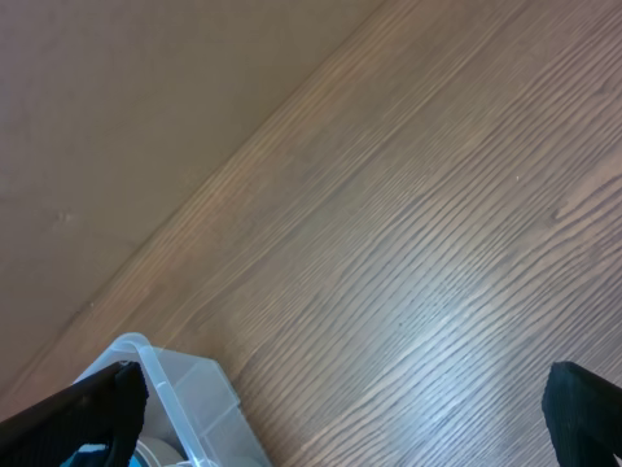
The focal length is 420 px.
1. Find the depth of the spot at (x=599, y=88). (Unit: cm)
43.3
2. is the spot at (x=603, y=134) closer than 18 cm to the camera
nope
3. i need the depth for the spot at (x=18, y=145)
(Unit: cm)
45.4
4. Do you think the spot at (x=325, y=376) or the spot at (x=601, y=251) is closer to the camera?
spot at (x=601, y=251)
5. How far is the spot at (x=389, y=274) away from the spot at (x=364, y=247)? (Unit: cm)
4.5
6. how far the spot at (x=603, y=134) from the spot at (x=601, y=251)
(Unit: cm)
12.7
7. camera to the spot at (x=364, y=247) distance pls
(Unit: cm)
49.7
